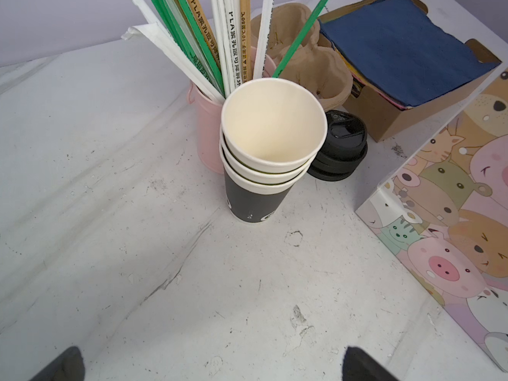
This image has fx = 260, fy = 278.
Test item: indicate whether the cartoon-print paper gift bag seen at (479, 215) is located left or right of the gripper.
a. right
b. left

a.

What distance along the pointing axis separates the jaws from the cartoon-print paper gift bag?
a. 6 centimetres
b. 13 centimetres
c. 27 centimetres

b.

